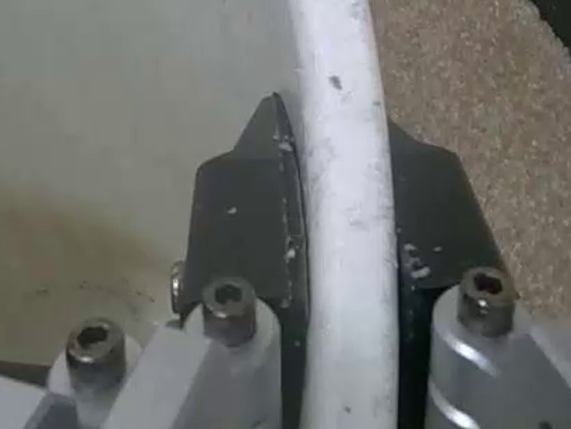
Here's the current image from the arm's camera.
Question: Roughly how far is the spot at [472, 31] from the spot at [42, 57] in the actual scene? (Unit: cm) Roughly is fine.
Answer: 30 cm.

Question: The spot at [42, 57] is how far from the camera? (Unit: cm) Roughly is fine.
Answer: 20 cm.

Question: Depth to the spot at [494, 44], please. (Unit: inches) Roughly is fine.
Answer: 17 in.

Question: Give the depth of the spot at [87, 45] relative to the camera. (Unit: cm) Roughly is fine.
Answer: 19 cm.

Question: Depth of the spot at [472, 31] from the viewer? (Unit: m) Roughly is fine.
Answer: 0.43 m.

